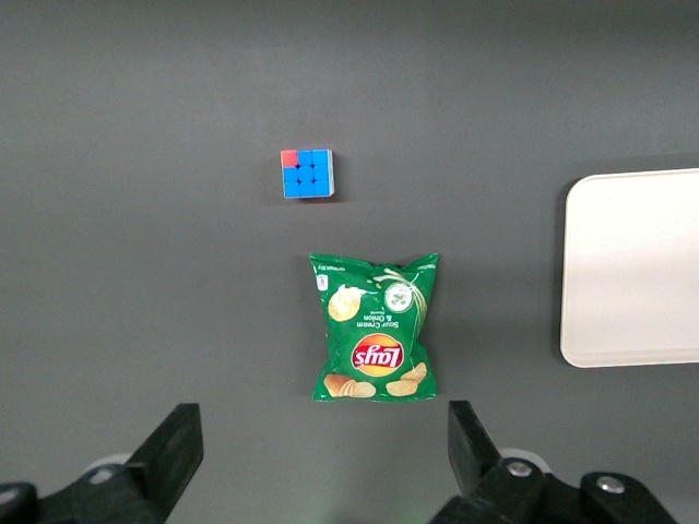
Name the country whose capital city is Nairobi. Kenya
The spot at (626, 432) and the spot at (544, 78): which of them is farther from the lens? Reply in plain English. Out of the spot at (626, 432) and the spot at (544, 78), the one further from the camera is the spot at (626, 432).
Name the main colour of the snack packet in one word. Green
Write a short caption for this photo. Robot gripper above tabletop items
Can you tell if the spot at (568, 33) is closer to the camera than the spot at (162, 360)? yes
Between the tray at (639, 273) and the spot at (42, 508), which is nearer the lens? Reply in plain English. Of the spot at (42, 508) and the tray at (639, 273), the camera is closer to the spot at (42, 508).
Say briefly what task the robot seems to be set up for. Picking up tabletop objects
